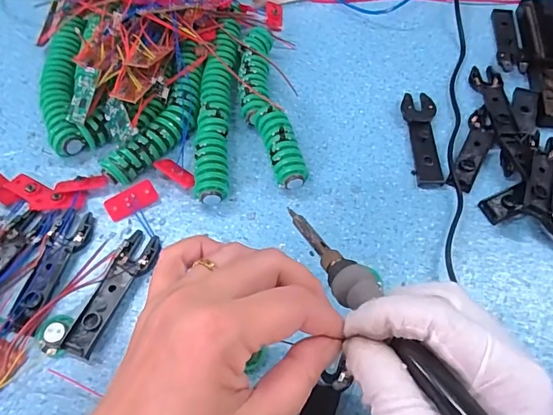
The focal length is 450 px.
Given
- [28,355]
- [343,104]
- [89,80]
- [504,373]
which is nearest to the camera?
[504,373]

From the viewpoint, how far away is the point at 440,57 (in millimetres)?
436

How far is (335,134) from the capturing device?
389 millimetres

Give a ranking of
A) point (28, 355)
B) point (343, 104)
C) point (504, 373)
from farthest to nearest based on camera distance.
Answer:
point (343, 104)
point (28, 355)
point (504, 373)

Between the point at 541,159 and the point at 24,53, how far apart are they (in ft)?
1.563

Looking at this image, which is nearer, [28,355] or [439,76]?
[28,355]

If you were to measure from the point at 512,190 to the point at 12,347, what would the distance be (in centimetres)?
37.8

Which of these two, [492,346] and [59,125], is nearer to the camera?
[492,346]

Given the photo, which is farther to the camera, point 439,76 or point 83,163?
point 439,76

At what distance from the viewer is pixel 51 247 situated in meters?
0.328

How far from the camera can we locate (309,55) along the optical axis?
0.439m

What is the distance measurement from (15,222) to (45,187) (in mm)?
36

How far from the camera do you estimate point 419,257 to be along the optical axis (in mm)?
330

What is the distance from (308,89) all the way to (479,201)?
0.584 feet

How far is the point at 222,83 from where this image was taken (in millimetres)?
394

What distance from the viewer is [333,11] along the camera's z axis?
1.544 feet

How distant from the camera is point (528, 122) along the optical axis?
1.265 feet

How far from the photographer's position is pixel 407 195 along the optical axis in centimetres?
35.7

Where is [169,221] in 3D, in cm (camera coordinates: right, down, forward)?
(-8.2, 1.1, 34.8)

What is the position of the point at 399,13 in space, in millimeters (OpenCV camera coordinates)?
(128, -201, 466)

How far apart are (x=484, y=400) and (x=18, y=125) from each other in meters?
0.407

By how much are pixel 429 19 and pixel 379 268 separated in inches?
11.23

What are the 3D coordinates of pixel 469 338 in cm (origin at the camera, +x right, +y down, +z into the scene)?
(7.8, 5.3, 18.1)
